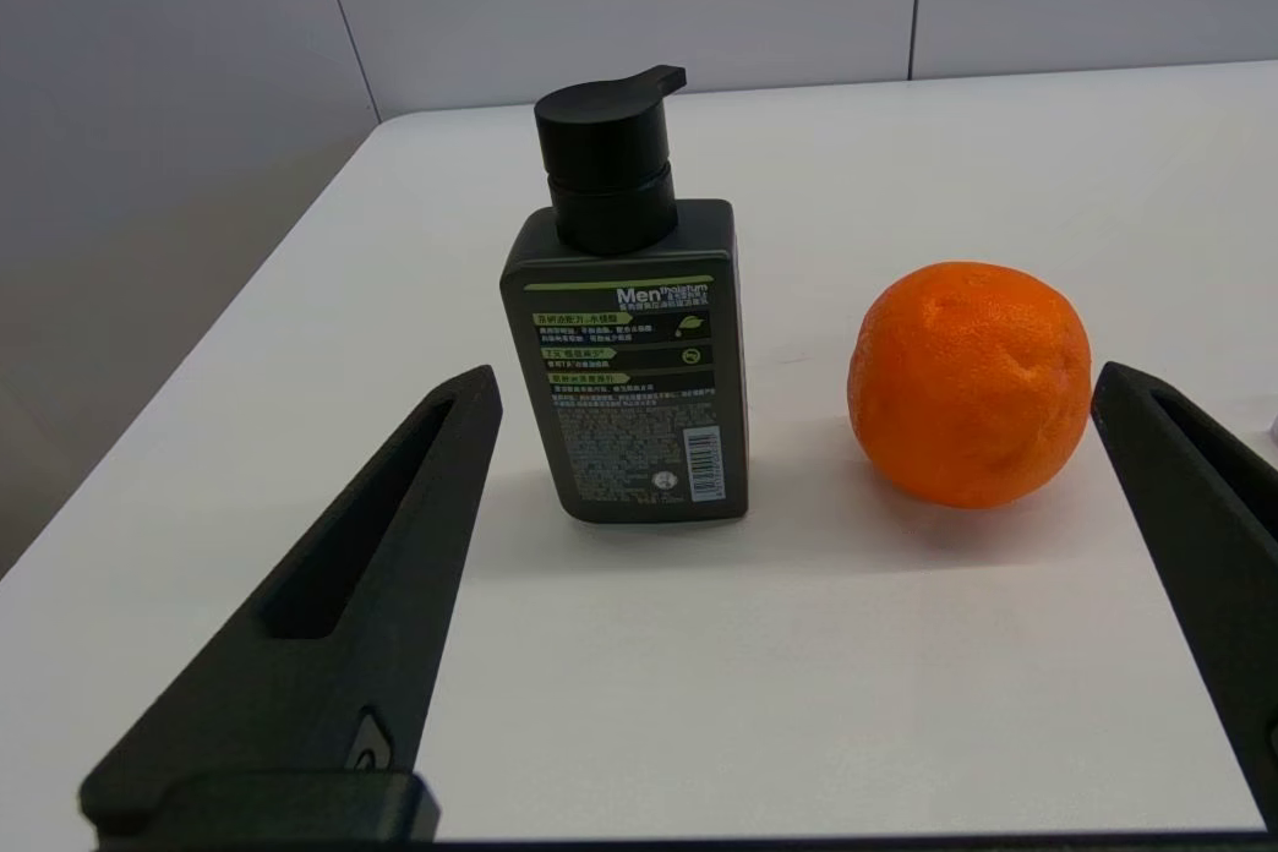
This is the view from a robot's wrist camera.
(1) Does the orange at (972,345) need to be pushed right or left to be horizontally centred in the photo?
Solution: Left.
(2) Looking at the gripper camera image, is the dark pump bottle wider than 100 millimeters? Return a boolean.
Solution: False
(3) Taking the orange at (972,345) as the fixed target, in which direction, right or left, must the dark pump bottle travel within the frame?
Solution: Right.
